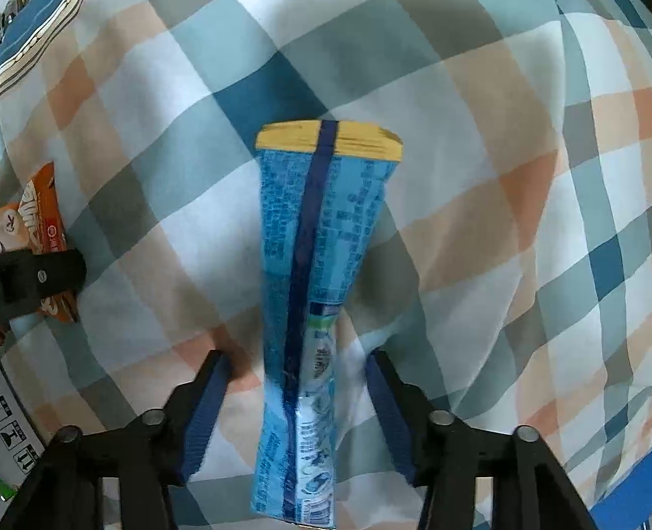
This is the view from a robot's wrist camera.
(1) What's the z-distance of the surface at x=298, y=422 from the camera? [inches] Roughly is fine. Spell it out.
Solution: Four inches
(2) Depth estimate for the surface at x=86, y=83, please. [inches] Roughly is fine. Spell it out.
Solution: Three inches
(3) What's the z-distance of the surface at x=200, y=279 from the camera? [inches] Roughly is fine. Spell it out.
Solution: Four inches
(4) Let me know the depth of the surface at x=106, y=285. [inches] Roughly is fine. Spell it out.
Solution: Four inches
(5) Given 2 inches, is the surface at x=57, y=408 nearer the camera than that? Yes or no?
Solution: No
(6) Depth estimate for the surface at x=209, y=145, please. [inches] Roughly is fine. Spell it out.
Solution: Three inches
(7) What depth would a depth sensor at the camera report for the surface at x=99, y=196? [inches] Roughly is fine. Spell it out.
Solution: Four inches
